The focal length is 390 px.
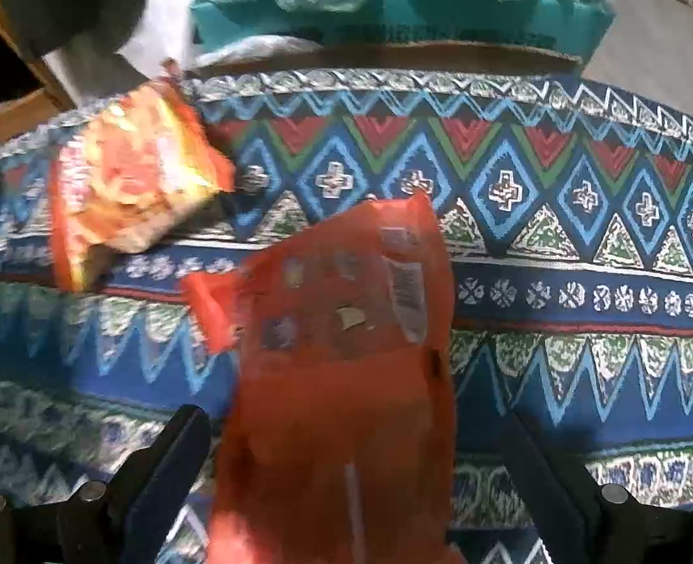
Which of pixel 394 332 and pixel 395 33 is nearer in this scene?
pixel 394 332

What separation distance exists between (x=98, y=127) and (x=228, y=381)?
0.391 feet

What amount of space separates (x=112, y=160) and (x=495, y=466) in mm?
188

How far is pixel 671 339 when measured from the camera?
4.96 inches

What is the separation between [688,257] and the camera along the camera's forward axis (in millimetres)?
131

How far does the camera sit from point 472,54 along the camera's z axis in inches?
10.52

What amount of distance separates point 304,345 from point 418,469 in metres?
0.053

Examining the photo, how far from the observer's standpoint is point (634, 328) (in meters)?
0.129

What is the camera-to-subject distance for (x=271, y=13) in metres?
0.231

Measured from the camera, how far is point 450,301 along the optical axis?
0.130 meters

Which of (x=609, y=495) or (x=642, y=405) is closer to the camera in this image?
(x=609, y=495)

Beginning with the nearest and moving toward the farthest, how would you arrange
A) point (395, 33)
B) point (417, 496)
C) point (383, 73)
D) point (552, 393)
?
point (417, 496)
point (552, 393)
point (383, 73)
point (395, 33)

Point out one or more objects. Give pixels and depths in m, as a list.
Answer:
- red packet (340, 403): 0.111 m

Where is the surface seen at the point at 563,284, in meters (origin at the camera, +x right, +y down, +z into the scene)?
(0.086, 0.000, 0.137)

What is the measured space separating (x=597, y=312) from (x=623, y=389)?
0.113 ft

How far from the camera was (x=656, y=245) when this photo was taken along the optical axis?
0.134 m

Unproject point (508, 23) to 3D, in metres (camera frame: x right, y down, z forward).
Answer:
(0.124, -0.204, 0.236)

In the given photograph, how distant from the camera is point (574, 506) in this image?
61 millimetres
